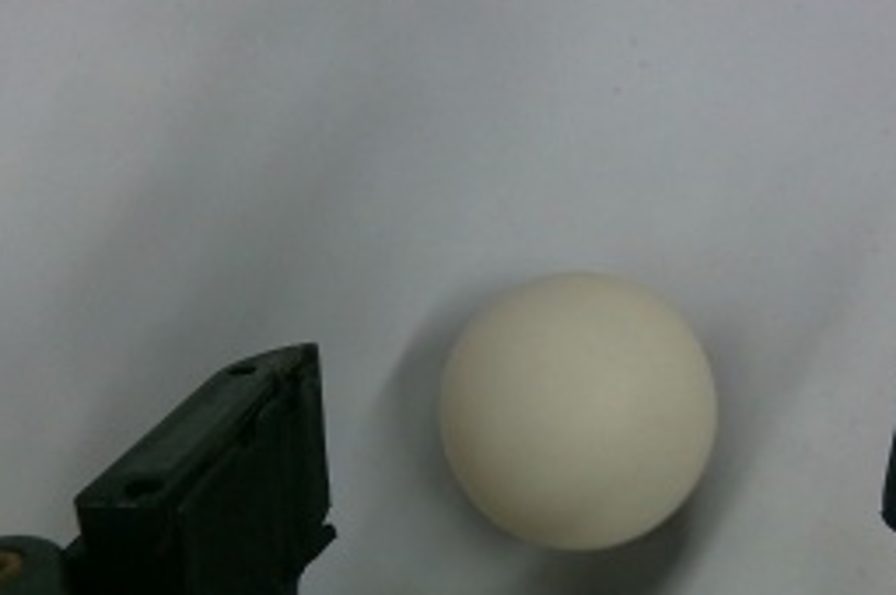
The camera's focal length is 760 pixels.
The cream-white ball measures 3.7 cm across.
